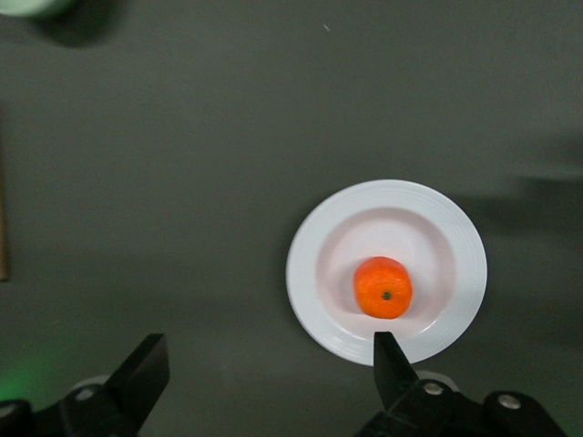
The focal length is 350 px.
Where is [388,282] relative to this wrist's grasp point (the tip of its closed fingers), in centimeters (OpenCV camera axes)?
(10.5, -0.1, 19.1)

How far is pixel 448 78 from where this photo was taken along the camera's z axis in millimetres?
378

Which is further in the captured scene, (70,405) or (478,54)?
(478,54)

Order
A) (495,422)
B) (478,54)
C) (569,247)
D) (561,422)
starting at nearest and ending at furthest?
(495,422)
(478,54)
(569,247)
(561,422)

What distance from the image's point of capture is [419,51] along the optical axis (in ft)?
1.23

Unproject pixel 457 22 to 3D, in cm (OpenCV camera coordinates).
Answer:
(17.2, -21.0, 36.7)

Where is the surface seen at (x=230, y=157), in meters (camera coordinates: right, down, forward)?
(-0.076, -0.077, 0.416)

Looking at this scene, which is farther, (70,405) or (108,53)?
(108,53)

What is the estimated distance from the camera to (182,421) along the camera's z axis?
487mm

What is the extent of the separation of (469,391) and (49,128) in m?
0.61

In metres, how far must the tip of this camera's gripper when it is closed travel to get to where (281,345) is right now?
0.30

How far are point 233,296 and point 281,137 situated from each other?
0.20 metres

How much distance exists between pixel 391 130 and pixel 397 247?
13.2 cm

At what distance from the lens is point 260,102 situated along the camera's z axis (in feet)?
1.32

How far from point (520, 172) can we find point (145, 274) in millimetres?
464

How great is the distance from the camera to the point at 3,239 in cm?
46.2

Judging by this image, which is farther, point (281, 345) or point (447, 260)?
point (281, 345)

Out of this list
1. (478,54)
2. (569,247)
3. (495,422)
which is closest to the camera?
(495,422)

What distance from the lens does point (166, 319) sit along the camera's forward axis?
46.2 cm

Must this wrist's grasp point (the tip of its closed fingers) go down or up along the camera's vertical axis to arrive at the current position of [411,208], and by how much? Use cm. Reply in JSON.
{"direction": "up", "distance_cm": 7.8}

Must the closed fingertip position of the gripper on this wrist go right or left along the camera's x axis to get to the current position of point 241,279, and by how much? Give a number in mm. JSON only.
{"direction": "left", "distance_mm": 55}

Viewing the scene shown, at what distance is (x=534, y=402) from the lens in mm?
96

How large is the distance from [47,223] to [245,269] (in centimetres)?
26.6

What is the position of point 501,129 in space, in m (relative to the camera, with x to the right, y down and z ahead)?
(0.226, -0.101, 0.381)

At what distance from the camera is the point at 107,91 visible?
41.5cm

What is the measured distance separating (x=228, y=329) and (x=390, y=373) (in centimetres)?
36.4

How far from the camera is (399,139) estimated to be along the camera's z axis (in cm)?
39.3
